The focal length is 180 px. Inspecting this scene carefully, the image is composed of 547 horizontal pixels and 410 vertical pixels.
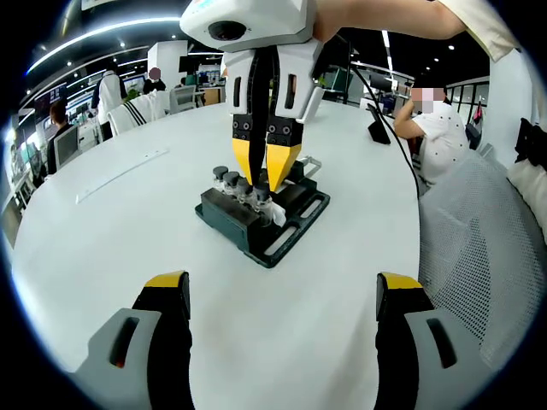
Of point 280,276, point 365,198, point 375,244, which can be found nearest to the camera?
point 280,276

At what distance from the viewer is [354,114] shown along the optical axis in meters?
1.12

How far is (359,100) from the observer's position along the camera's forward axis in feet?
14.35

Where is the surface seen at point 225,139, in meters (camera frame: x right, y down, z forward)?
(-0.157, -0.165, 0.479)

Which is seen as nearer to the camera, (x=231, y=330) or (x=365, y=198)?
(x=231, y=330)

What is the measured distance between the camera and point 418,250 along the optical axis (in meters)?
0.19

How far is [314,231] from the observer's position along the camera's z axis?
222mm

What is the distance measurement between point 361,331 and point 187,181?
338 mm

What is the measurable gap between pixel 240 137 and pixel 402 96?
6.06 metres

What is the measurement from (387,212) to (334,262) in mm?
146

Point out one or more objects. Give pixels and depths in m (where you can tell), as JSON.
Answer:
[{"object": "vise", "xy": [282, 224], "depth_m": 0.189}, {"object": "mesh chair", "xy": [479, 248]}]

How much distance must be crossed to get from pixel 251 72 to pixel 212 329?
21.9 centimetres

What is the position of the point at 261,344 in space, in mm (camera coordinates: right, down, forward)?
(-16, 121, 111)

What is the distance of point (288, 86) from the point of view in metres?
0.11

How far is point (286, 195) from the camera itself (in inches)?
9.41

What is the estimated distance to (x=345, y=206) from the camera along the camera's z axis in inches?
10.51

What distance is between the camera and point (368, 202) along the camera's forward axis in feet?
0.91

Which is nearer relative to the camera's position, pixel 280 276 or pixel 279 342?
pixel 279 342
